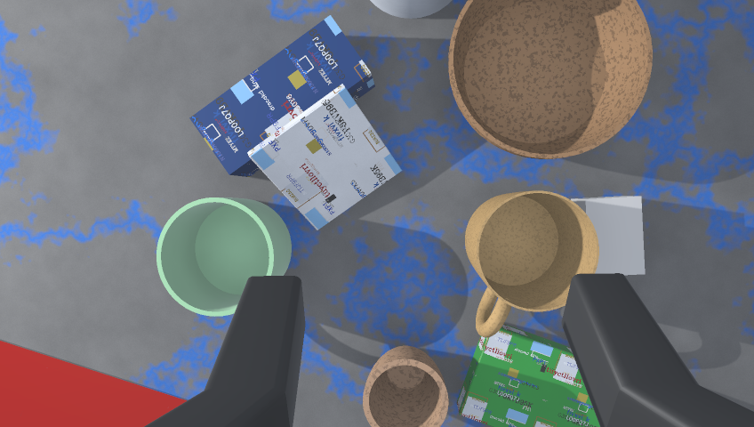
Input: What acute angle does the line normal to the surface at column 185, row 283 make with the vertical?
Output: 89 degrees
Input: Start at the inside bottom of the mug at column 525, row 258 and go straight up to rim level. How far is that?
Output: 90 mm
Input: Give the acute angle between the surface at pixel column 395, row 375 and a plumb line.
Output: 90 degrees
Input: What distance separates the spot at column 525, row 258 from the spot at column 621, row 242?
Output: 71 mm
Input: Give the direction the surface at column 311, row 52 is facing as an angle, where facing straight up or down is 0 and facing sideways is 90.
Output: 0 degrees
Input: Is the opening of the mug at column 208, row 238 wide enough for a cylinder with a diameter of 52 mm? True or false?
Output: true
